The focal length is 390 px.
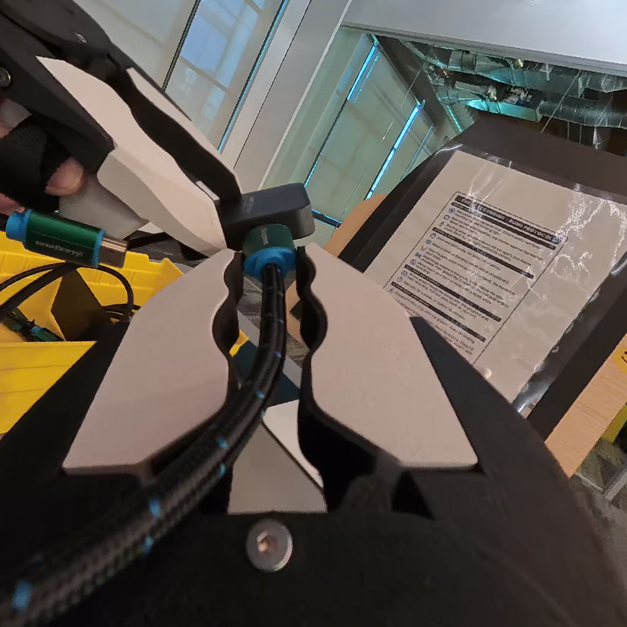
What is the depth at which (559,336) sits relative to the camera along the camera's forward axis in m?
0.409

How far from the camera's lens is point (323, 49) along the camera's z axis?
3.068 meters

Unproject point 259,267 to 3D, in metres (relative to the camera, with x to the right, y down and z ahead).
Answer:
(-0.020, -0.017, 0.131)

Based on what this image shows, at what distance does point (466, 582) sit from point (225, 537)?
0.030 meters

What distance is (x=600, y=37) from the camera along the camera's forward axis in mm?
2282

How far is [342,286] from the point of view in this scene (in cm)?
10.7

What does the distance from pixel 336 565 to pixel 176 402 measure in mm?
38

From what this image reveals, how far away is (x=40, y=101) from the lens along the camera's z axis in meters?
0.109

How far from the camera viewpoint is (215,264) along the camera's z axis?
0.113m

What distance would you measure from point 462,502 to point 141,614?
0.046 metres

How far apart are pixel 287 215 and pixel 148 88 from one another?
106mm

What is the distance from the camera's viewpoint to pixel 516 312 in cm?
42.8

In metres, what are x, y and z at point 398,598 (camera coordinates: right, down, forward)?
(0.009, 0.033, 0.051)

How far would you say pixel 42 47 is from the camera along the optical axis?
119 millimetres

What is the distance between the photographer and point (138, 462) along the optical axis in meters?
0.064

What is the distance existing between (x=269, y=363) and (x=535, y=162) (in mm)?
559

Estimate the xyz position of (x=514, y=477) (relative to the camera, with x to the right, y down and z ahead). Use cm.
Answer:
(3.1, 2.5, 6.9)
